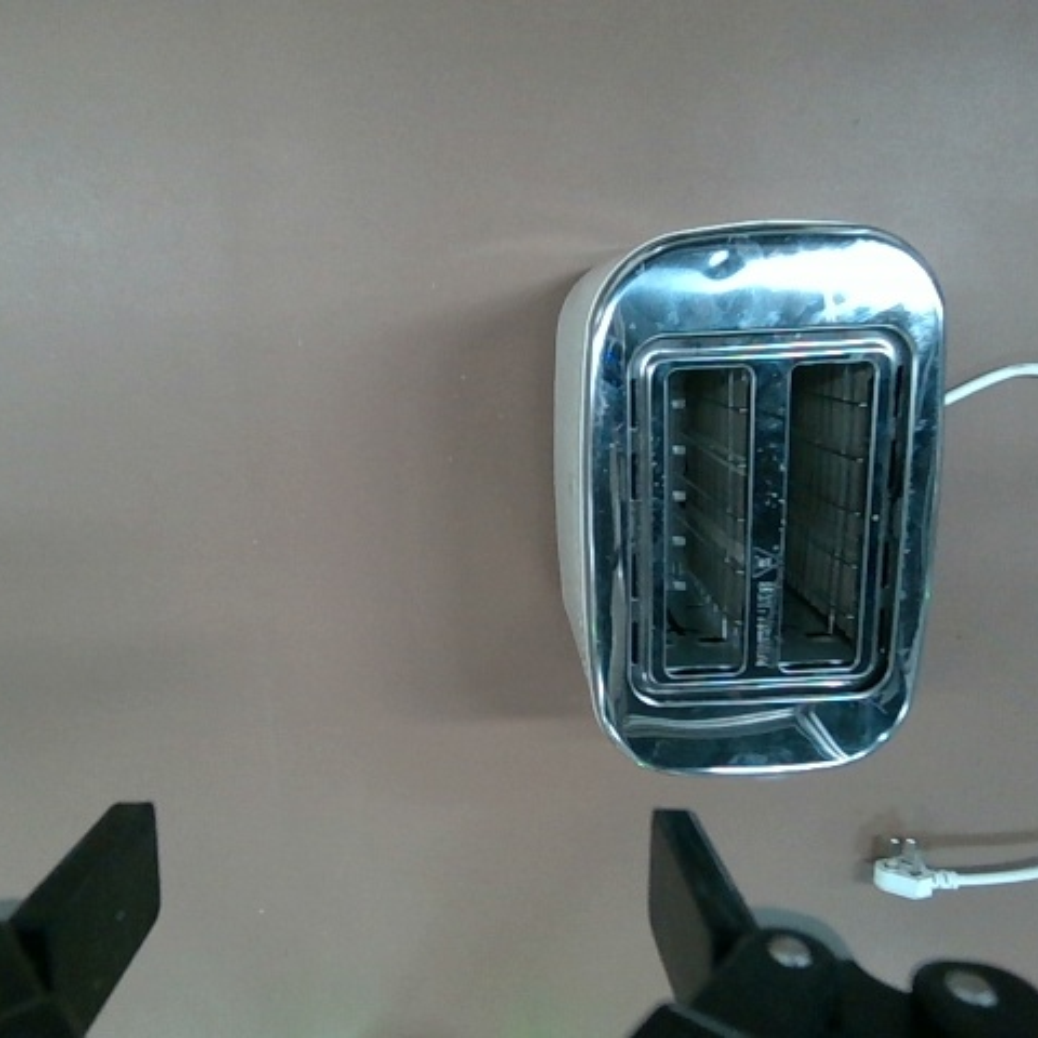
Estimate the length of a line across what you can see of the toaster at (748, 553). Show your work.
True size ~ 24.5 cm
Edge pixels: (748, 225), (748, 773)
Apparent size = 773 - 225 = 548 px
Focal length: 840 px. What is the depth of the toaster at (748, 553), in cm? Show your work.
Distance from the camera = focal length * true size / apparent size = 840 * 24.5 / 548 = 37.6 cm
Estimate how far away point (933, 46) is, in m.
0.480
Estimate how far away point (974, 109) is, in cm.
48.7
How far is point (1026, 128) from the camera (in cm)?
48.9
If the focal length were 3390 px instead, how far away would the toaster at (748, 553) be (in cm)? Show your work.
Distance from the camera = focal length * true size / apparent size = 3390 * 24.5 / 548 = 151.6 cm
